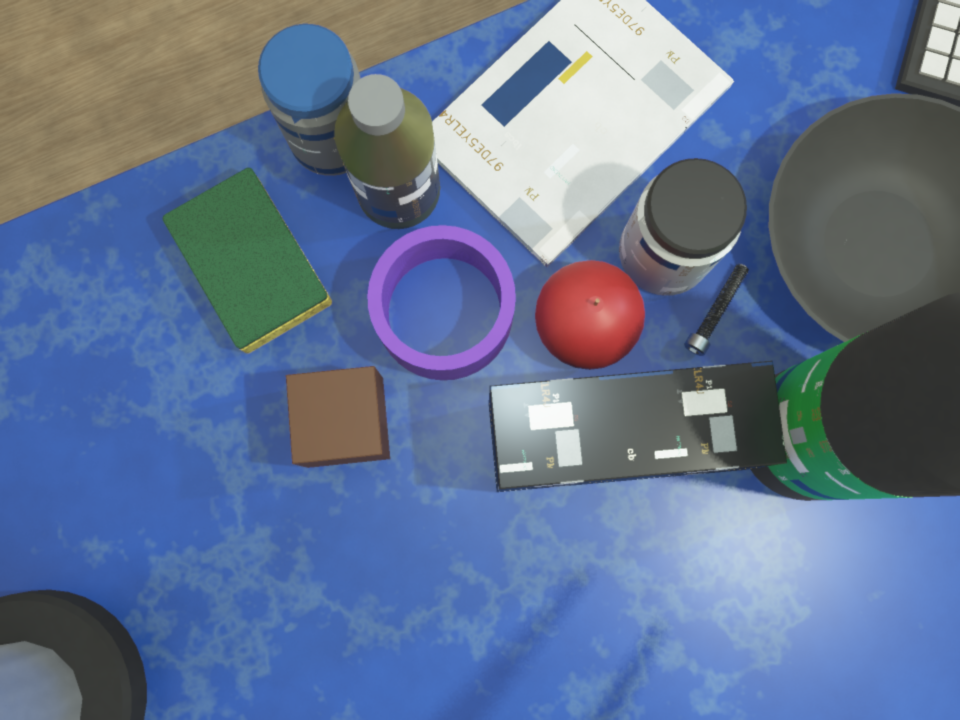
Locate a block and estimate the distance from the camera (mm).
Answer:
(337,417), 581 mm

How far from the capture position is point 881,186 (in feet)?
2.153

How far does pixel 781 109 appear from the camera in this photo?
26.37 inches

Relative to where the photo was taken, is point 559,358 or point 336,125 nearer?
point 336,125

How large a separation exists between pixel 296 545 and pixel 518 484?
175 mm

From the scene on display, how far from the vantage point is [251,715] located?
23.86 inches

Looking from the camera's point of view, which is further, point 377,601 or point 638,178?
point 638,178

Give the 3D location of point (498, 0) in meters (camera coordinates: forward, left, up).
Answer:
(1.626, -0.032, 0.615)

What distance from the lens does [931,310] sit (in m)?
0.405

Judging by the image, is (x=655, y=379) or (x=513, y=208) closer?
(x=655, y=379)

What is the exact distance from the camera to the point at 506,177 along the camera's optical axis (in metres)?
0.652

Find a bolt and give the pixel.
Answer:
[716,312]

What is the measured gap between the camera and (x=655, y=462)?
1.761 ft

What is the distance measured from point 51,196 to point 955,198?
1396 millimetres

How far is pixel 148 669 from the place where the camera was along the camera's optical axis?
2.003 ft

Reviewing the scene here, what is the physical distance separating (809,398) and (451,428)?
0.777 ft

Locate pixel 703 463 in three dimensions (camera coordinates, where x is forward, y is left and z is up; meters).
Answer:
(0.537, -0.126, -0.058)

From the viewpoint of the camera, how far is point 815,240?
0.650 m

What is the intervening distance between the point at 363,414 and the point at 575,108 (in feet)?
0.858
